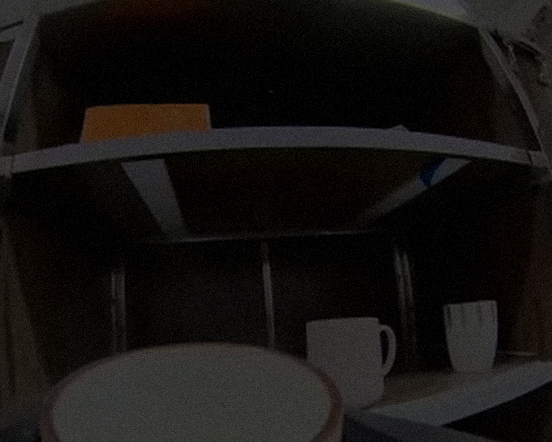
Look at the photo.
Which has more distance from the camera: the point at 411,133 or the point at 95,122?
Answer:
the point at 411,133
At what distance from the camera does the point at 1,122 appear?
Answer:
21.6 cm
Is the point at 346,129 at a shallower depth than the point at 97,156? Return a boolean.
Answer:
false
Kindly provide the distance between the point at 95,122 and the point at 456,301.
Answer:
71.3 cm
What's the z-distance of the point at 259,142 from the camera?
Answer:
29.3 cm
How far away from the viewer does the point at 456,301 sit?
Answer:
56.8 cm
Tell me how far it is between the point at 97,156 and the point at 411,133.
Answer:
35.4 cm
